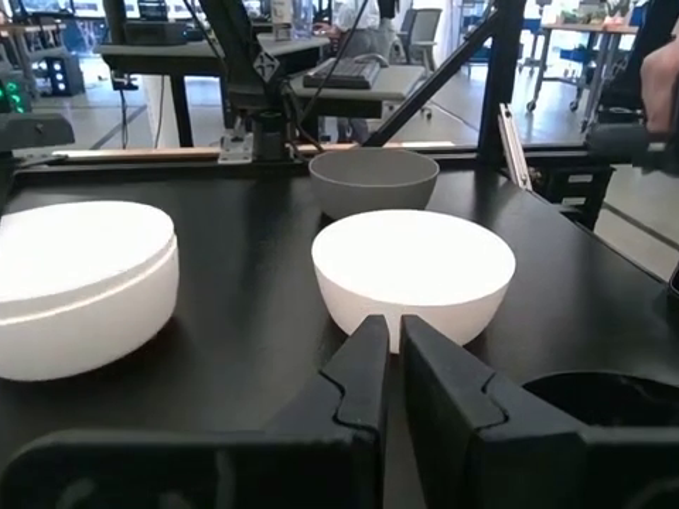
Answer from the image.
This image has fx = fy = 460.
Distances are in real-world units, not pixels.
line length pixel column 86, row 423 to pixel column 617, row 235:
107.6 inches
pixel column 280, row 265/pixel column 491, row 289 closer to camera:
pixel column 491, row 289
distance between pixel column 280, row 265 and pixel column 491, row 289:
8.5 inches
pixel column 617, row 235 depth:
95.9 inches
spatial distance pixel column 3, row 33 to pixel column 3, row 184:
207.2 inches
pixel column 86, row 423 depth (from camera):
11.1 inches
